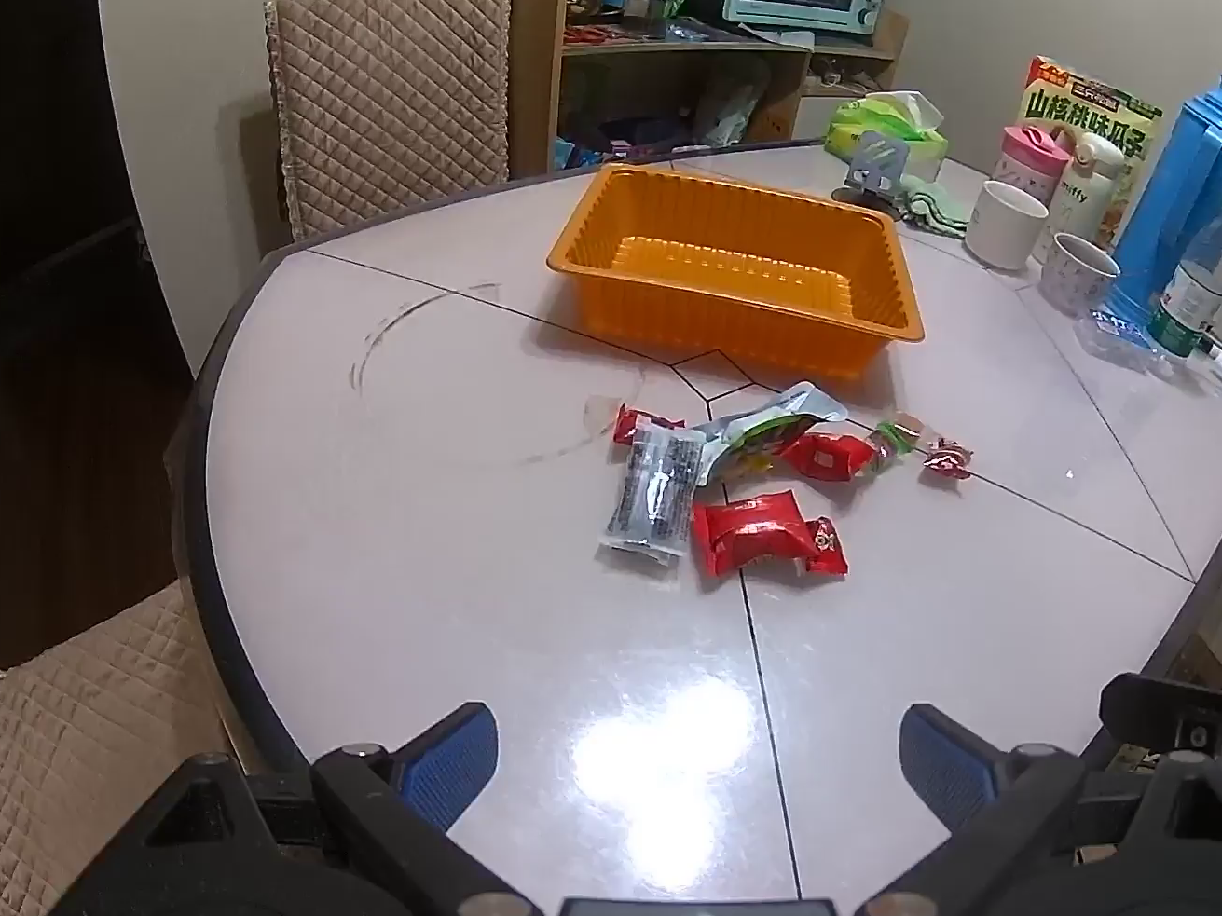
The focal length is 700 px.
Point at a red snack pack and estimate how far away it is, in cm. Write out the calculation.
Pixel: (765, 527)
Edges: (694, 542), (805, 523)
Size in the image = sqrt((805 - 694)^2 + (542 - 523)^2) = 113 px
Actual size: about 6.4 cm
Depth = focal length * actual size / size in the image = 700 * 6.4 / 113 = 39.6 cm
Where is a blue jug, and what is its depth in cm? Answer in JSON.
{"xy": [1216, 157], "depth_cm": 49.7}
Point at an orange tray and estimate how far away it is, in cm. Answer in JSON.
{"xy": [672, 258], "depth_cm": 60.0}
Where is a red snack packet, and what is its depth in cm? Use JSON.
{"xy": [828, 561], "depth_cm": 40.1}
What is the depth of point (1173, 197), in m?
0.568
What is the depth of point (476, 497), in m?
0.406
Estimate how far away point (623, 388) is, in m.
0.484
